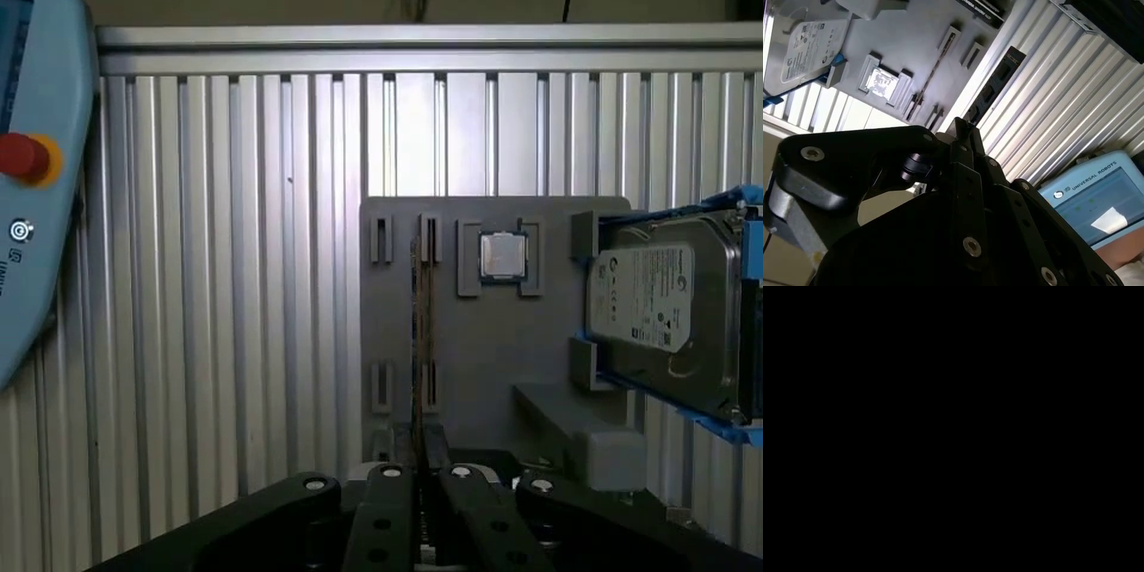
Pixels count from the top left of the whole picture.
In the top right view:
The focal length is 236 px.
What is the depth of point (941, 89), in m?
0.34
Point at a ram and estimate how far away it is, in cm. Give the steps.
Position in the image: (998, 80)
Opposite edges: (971, 121), (1018, 50)
Size in the image = sqrt((1018 - 971)^2 + (121 - 50)^2) = 85 px
True size: about 5.1 cm
Distance from the camera = focal length * true size / size in the image = 236 * 5.1 / 85 = 14.2 cm
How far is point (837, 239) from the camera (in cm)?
6.4
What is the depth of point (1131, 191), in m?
0.41
